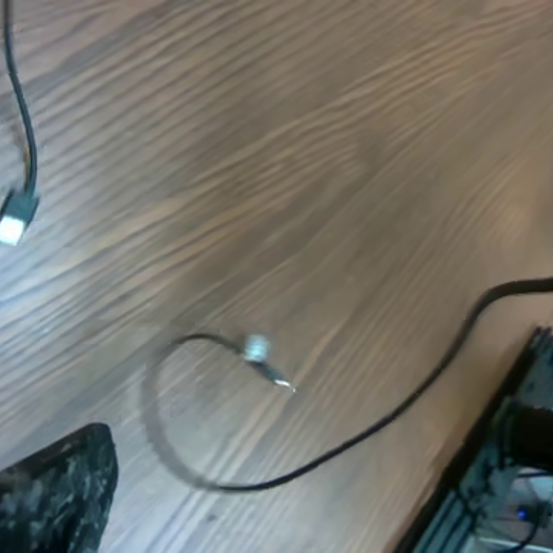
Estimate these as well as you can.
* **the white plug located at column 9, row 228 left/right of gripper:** Left.
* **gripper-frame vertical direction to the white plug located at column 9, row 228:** Down.
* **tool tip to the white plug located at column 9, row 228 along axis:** 196mm.
